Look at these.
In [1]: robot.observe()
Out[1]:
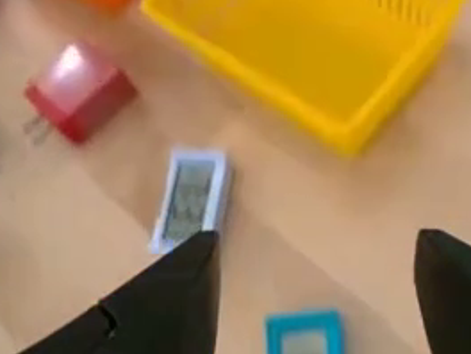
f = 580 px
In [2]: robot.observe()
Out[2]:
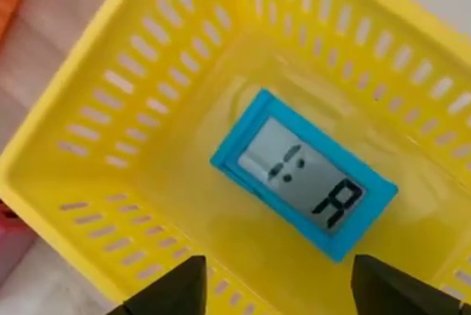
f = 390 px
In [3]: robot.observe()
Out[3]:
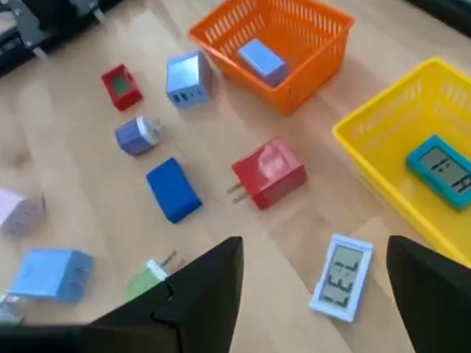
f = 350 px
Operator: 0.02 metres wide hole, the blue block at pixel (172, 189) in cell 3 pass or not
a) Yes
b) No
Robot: b
